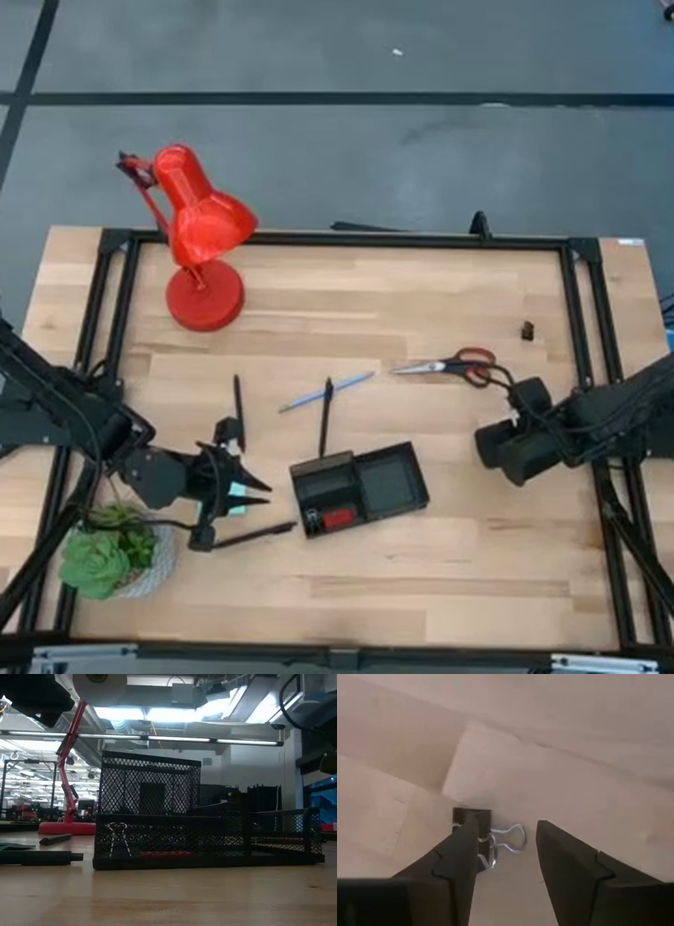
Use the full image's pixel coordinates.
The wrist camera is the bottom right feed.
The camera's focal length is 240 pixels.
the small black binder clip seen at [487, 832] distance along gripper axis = 0.9in.
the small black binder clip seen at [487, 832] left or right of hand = Left.
